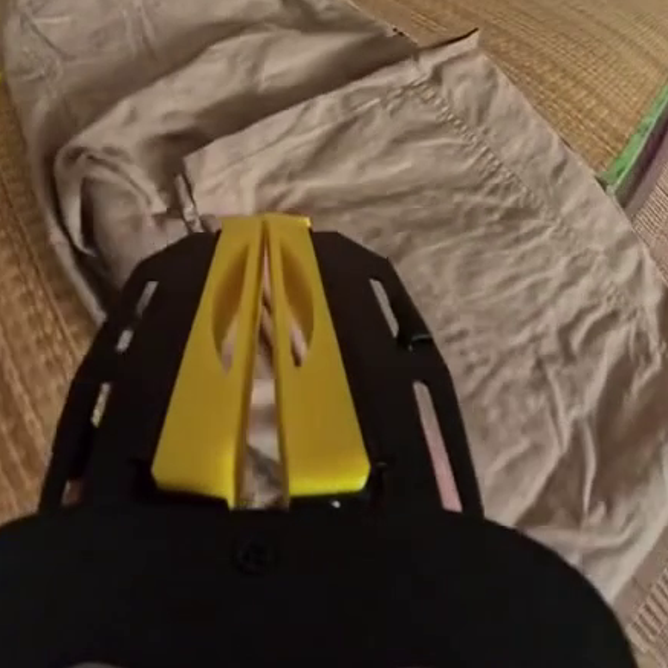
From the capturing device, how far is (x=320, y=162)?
468 millimetres

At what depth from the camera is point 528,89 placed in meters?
0.70

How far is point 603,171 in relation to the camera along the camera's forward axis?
0.64m

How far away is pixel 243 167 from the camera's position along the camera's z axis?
447 millimetres

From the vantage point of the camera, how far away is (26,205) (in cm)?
43.2
